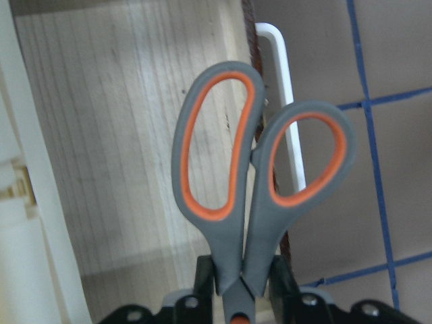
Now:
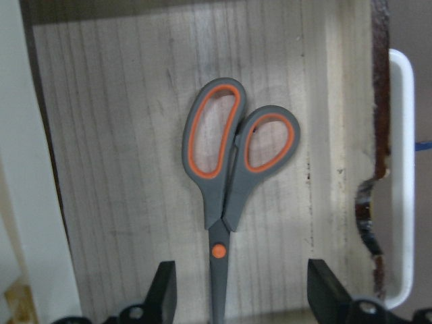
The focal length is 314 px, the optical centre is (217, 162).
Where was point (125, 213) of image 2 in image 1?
[88, 163]
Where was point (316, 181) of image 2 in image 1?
[232, 125]
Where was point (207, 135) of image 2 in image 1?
[147, 97]
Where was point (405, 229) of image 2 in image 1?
[294, 150]
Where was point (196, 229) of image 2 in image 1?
[145, 171]
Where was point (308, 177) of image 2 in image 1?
[227, 126]
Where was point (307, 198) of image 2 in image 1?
[228, 141]
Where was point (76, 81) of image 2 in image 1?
[40, 60]
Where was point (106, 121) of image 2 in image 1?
[66, 90]
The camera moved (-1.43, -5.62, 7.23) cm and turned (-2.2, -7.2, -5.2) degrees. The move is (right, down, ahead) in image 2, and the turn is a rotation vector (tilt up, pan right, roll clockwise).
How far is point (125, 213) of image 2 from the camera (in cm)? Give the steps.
In image 1: (88, 163)
Lens distortion: small
Without the rotation = (88, 163) rotated by (2.2, 7.2, 5.2) degrees = (133, 142)
Parallax in y = 142 - 213 = -71 px
Pixels from centre = 142 - 162 = -20 px
Depth = (focal length · move down - pixels from centre · move ahead) / parallax = (314 · (-5.62) - (-20) · 7.23) / (-71) = (-1764.68 - (-144.6)) / (-71) = -1620.08 / (-71) = 22.8 cm
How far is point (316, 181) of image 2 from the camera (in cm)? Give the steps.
In image 1: (232, 125)
Lens distortion: small
Without the rotation = (232, 125) rotated by (2.2, 7.2, 5.2) degrees = (276, 115)
Parallax in y = 115 - 181 = -66 px
Pixels from centre = 115 - 162 = -47 px
Depth = (focal length · move down - pixels from centre · move ahead) / parallax = (314 · (-5.62) - (-47) · 7.23) / (-66) = (-1764.68 - (-339.81)) / (-66) = -1424.87 / (-66) = 21.6 cm
